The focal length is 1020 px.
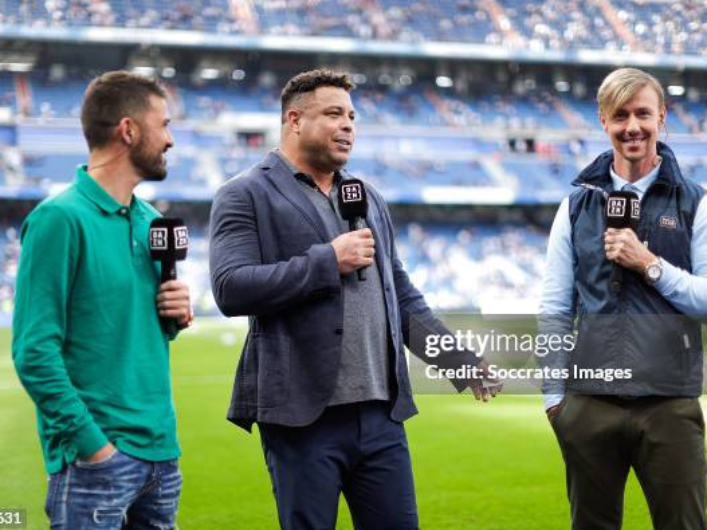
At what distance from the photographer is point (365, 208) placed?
2.59 m

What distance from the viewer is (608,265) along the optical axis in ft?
8.72

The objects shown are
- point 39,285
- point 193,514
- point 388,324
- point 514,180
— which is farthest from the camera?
point 514,180

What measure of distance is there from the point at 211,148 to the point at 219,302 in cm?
2237

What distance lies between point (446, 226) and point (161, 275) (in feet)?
72.6

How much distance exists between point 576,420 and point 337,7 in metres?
25.2

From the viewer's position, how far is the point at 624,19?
85.6ft

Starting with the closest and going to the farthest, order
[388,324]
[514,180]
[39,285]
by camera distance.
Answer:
1. [39,285]
2. [388,324]
3. [514,180]

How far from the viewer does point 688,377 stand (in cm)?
265

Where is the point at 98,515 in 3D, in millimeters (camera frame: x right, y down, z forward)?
(-530, 522, 2109)

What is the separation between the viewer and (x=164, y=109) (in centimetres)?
234

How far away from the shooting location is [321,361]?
2.51 metres

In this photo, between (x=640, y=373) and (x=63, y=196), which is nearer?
(x=63, y=196)

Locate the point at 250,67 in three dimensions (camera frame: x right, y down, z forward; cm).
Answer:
(-270, -515, 2654)

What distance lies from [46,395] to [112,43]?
24551 mm

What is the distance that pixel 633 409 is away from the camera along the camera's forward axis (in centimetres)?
266

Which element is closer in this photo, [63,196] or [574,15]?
[63,196]

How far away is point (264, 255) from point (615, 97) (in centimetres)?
100

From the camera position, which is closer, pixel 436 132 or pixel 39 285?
pixel 39 285

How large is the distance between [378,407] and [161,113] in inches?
35.6

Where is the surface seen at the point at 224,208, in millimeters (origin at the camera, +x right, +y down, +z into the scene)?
(-325, -142, 2561)

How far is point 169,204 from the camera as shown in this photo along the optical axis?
23067 mm

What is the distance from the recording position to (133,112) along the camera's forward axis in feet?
7.47
